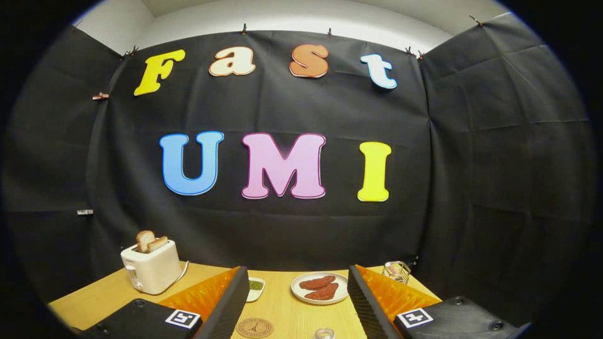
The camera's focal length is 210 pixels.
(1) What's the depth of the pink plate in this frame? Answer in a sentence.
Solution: I don't see any pink plate in this image.
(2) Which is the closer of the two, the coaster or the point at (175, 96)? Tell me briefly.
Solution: Closer: the coaster
